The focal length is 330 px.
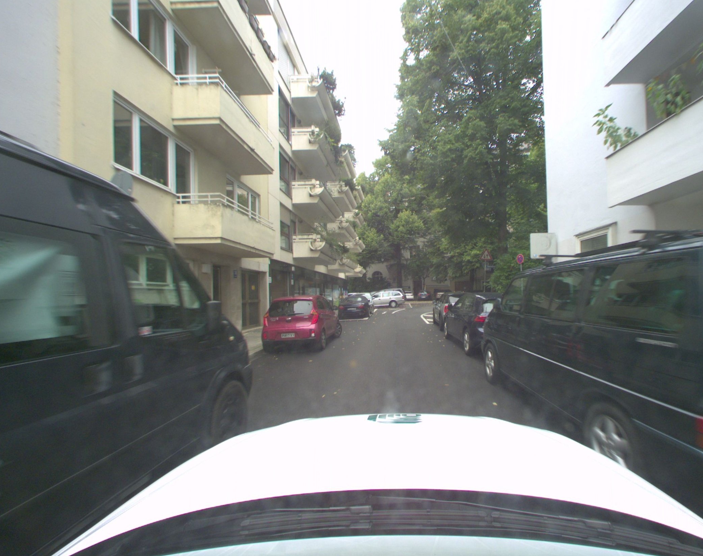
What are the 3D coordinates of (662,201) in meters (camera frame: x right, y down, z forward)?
(6.41, -1.58, 6.15)

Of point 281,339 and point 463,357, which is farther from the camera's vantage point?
point 281,339

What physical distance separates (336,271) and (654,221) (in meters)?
23.6

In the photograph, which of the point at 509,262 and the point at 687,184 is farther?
the point at 509,262

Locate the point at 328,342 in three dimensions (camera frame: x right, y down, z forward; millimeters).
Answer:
(-585, 1665, 8563)

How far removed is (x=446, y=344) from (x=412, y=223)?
34934 millimetres

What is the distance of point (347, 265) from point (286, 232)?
9.01 meters

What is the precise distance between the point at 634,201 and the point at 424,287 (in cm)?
4142

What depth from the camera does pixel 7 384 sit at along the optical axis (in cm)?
153

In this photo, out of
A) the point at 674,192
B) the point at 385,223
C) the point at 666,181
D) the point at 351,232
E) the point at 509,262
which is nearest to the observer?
the point at 666,181

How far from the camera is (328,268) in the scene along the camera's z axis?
25.8m

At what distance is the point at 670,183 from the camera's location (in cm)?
503

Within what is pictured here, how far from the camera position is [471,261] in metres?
41.1

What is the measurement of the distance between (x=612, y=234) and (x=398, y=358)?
6.14 m

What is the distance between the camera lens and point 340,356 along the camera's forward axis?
25.9 ft

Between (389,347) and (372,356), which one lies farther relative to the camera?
(389,347)

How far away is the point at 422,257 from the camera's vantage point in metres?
53.7

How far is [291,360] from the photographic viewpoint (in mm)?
7874

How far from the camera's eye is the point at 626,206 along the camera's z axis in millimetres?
7087

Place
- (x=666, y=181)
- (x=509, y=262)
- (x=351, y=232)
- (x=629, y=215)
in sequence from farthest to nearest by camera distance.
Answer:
(x=351, y=232), (x=509, y=262), (x=629, y=215), (x=666, y=181)

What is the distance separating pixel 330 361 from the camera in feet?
28.2

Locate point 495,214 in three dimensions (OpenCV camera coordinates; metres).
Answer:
(8.72, -3.76, 19.09)

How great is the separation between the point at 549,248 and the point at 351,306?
418 inches
